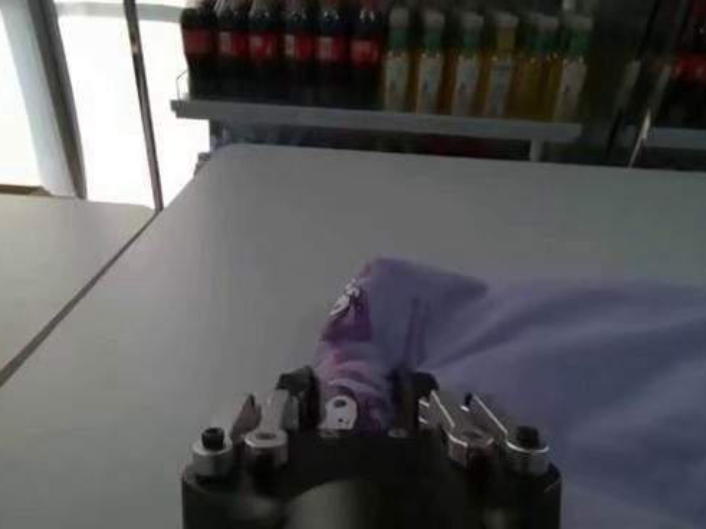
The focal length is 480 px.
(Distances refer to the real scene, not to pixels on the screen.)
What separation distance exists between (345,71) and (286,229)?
74.4 centimetres

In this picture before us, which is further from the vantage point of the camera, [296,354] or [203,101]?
[203,101]

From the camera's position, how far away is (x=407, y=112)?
3.412ft

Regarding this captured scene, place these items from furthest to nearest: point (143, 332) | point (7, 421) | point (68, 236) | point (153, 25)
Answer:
point (153, 25) > point (68, 236) > point (143, 332) > point (7, 421)

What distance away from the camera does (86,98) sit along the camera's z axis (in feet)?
5.516

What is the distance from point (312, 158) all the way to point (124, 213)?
221mm

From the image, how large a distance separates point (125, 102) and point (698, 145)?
5.653 feet

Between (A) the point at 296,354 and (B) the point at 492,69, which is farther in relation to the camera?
(B) the point at 492,69

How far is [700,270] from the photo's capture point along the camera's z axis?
36.7 centimetres

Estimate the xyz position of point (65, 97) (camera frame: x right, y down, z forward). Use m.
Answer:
(-1.049, -0.611, 1.667)

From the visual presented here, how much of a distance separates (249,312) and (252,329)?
0.64 inches

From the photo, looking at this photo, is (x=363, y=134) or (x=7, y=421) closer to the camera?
(x=7, y=421)

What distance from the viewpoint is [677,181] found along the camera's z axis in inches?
20.64

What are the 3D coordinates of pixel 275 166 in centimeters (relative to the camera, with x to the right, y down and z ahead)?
(-8.1, -10.2, 49.2)

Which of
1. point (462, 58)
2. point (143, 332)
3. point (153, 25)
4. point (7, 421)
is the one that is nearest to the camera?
point (7, 421)

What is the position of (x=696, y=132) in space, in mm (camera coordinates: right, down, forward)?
(715, -274, 1030)

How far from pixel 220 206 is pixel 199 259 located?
0.089 meters

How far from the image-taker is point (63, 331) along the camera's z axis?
245mm

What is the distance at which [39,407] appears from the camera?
20.5cm

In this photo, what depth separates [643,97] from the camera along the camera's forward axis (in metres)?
0.932

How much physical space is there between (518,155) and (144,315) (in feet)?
4.026

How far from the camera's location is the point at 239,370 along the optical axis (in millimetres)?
241

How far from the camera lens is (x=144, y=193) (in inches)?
73.41
